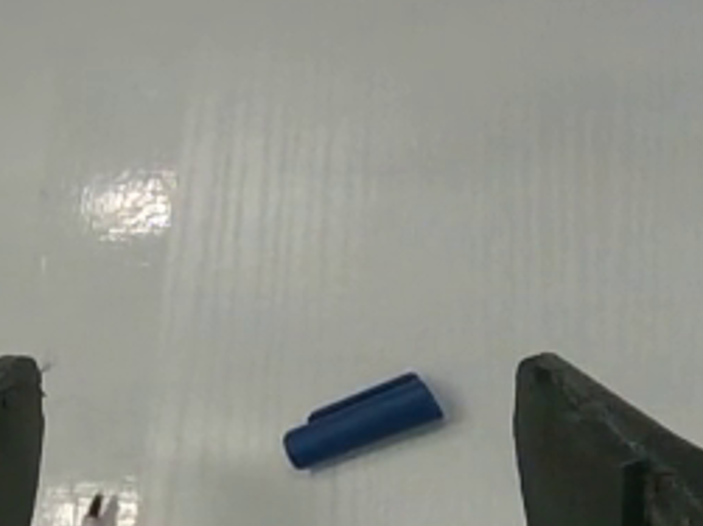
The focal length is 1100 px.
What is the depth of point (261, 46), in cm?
32.8
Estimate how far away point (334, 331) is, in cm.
29.7
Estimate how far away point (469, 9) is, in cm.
30.5
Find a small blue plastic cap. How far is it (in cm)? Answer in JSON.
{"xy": [362, 421], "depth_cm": 28.0}
